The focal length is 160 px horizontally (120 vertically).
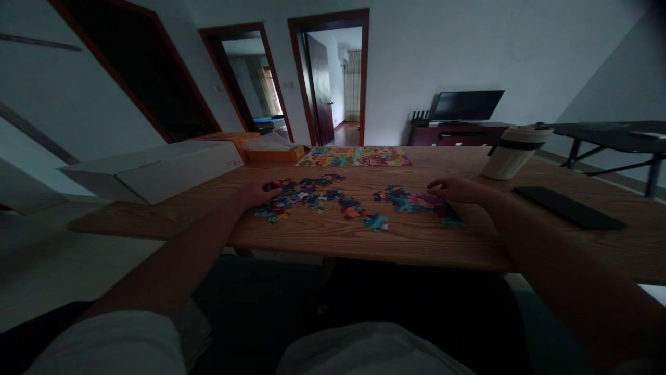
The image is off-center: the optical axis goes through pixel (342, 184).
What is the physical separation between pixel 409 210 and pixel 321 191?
243mm

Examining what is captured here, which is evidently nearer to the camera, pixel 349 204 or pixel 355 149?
pixel 349 204

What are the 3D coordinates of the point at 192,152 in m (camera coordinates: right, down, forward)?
(-0.473, -0.136, 0.521)

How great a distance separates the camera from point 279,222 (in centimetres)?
36.5

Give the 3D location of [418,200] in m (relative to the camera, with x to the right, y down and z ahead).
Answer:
(0.196, 0.055, 0.420)

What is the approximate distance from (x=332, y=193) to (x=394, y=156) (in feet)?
1.412

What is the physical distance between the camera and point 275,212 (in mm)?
397

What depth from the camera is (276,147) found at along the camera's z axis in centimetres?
66.9

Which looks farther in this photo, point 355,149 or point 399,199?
point 355,149

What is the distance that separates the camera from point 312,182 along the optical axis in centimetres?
53.0

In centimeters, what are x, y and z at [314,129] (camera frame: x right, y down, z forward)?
(-46.0, -127.9, 286.8)

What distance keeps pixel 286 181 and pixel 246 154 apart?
0.349 metres

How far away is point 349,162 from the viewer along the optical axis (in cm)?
69.0

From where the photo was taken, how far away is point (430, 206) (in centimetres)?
40.0

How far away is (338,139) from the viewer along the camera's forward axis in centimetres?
550.2

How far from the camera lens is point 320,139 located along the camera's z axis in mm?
3171

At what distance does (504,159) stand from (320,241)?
0.581 metres

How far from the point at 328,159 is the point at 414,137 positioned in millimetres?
2266

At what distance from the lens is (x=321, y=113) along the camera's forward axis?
116.49 inches

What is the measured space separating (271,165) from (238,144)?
18.1 centimetres
